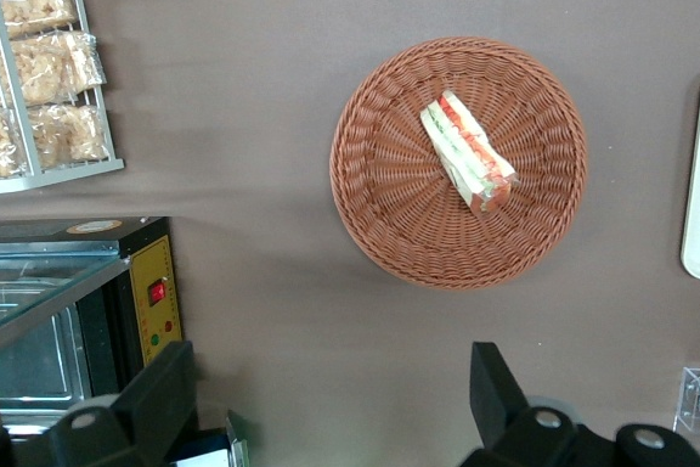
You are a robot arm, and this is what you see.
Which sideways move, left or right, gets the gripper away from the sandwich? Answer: left
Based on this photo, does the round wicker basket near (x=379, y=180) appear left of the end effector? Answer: nope
